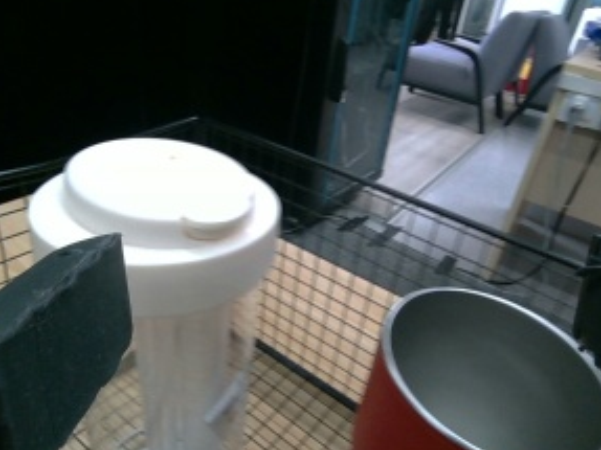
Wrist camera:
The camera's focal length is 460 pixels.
Q: distance from camera to the white lid at (158, 229), in meters? Return JSON.
A: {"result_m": 0.14}
Q: How far is pixel (451, 53) beyond the red steel-lined mug at (486, 398) as seen from the camera, in meters? Return JSON.
A: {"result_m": 2.79}
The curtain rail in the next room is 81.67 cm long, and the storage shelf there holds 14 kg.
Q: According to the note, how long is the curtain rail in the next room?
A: 81.67 cm
Q: How far is pixel (455, 168) beyond pixel (239, 233) as seen from the camera, in meters? Return JSON.
A: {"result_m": 2.24}
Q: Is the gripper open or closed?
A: The gripper is open, with its dark fingers apart at the left and right edges.
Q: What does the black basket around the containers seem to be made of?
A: Metal wire mesh
Q: How much distance separates the camera from pixel (579, 103), in meters? Return JSON.
A: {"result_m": 1.20}
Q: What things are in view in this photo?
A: There is a clear container with a white lid, a red cup, a black wire basket, grey chairs and part of a wooden table.
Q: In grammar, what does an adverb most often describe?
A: An adverb most often describes a verb, telling how, when or where something is done.
